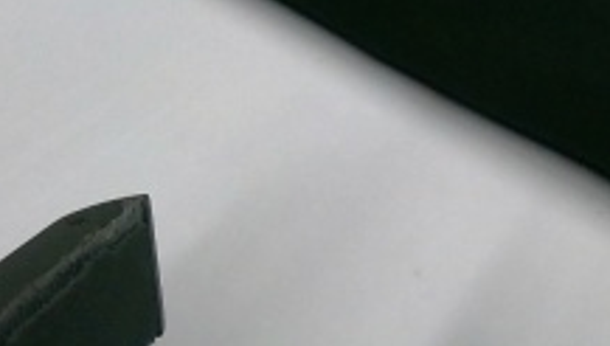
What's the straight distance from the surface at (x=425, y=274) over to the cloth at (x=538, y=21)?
They're about 12.9 cm apart.
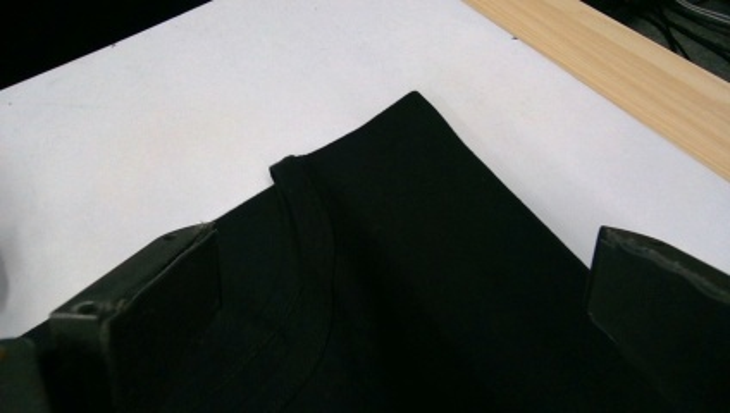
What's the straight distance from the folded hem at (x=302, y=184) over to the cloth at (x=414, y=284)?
They're about 8.6 cm apart.
